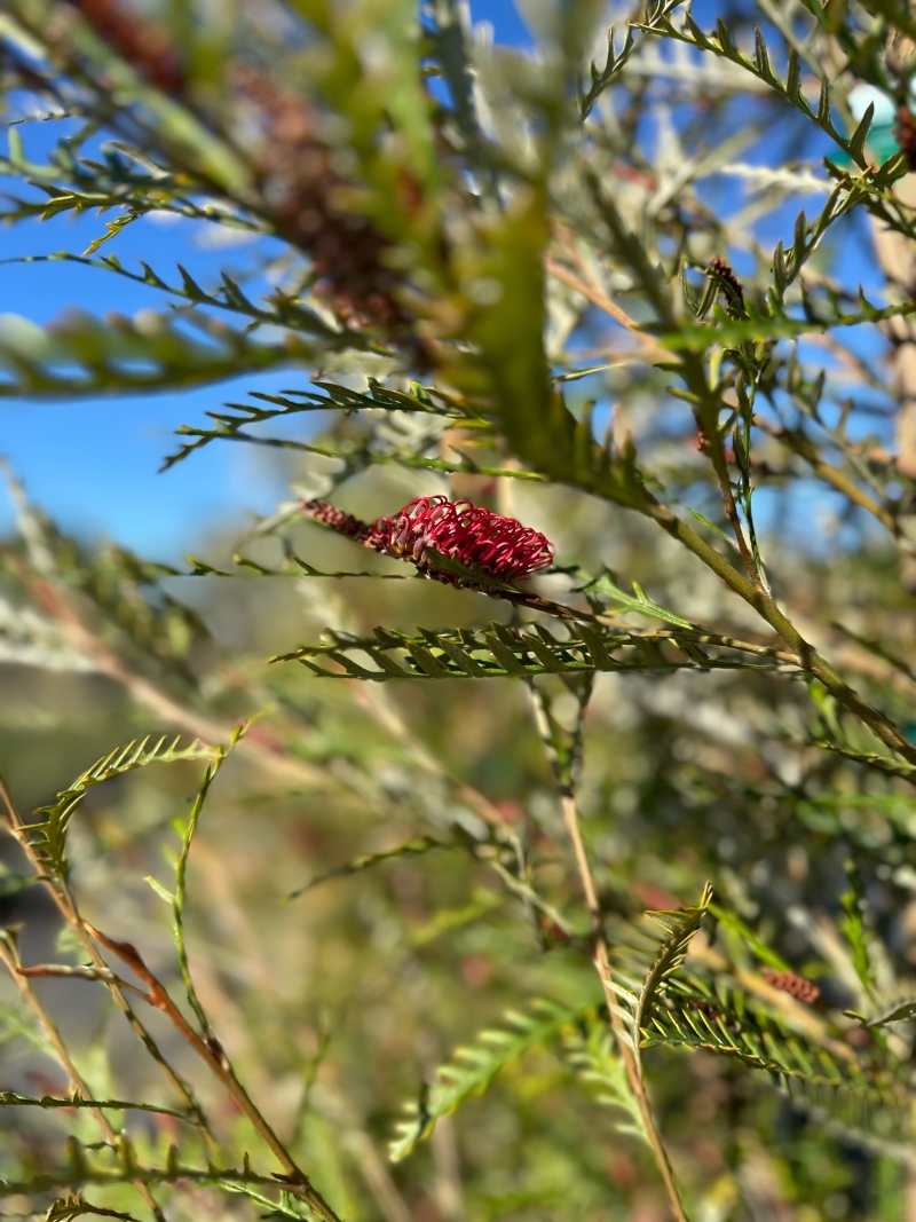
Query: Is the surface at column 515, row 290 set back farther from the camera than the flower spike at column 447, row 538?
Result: no
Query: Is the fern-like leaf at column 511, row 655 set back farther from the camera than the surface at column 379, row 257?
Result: yes
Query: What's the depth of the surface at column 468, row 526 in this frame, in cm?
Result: 24.7 cm
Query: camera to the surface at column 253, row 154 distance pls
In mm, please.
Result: 156 mm
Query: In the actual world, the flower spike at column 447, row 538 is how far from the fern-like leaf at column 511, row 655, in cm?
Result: 3.5 cm
